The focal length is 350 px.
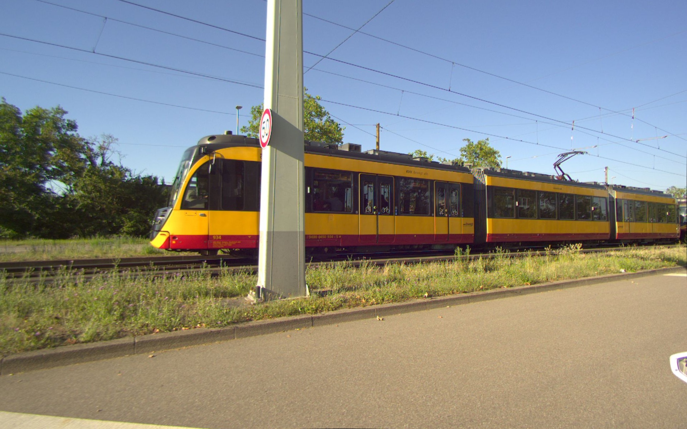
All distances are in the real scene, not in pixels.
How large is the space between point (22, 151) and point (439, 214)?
111 feet

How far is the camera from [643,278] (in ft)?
28.7

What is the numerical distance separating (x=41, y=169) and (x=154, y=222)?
9.42 m

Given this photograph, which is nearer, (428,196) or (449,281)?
(449,281)

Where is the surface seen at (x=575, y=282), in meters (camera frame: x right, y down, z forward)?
(5.17, 1.41, 7.94)

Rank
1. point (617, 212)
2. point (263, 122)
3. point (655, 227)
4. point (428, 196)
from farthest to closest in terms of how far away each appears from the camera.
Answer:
point (655, 227) → point (617, 212) → point (428, 196) → point (263, 122)

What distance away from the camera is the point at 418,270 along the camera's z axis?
23.2ft

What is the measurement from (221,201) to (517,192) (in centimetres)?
1357

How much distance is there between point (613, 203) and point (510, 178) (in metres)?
10.8

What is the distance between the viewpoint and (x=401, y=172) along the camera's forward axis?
1306 cm

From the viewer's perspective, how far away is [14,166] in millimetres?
28799

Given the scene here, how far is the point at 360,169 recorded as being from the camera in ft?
39.8

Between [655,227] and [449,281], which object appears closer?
[449,281]

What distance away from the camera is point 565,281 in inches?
312

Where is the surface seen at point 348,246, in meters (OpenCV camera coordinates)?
(0.07, 0.98, 12.27)

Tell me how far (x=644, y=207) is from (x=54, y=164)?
158 feet

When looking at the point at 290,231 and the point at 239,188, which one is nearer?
the point at 290,231

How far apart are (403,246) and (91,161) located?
27.0m

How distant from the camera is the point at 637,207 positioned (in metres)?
24.5

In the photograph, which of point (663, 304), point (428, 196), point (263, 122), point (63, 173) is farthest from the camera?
point (63, 173)

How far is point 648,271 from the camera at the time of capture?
1006 cm

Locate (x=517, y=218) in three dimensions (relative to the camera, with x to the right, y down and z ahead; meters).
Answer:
(8.10, 0.09, 16.68)

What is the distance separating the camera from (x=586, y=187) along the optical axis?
20.3 metres
